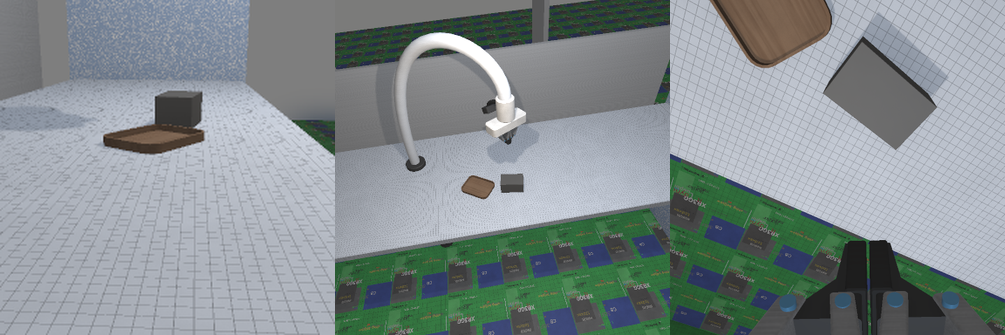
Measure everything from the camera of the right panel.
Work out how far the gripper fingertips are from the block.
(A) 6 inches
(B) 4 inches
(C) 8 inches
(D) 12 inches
C
